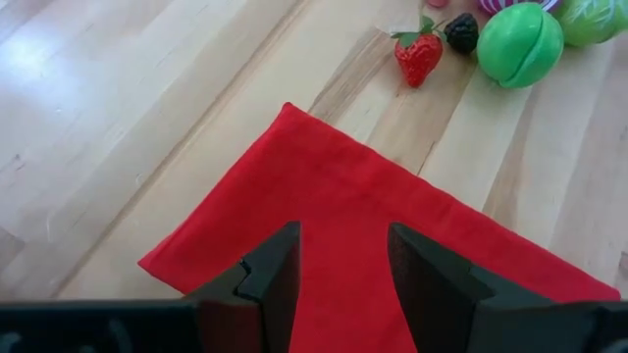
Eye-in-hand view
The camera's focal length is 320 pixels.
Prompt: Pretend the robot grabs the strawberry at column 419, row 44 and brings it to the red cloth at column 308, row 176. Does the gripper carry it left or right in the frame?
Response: Left

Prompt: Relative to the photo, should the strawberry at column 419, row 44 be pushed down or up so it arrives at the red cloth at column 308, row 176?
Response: Down

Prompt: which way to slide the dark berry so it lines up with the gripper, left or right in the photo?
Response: Left

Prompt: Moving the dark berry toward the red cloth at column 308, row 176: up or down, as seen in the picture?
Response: Down

